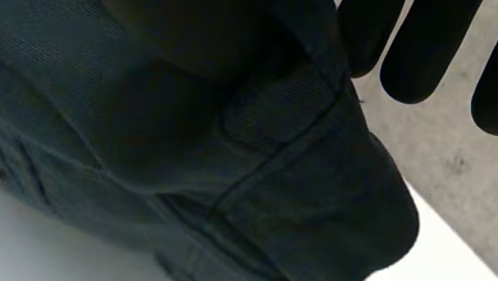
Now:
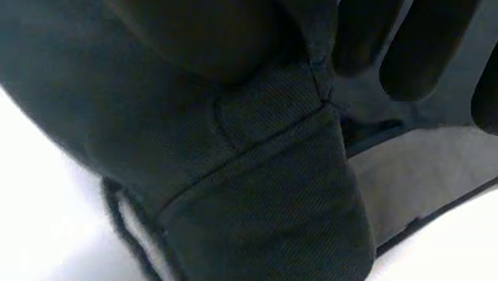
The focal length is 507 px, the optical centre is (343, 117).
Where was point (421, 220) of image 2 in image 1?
out of view
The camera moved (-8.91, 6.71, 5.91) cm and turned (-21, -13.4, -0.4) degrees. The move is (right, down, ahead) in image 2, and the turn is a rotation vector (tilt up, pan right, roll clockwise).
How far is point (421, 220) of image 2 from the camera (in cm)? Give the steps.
Same point in image 1: out of view, so can't triangulate
Depth by eye ≈ 25.0 cm
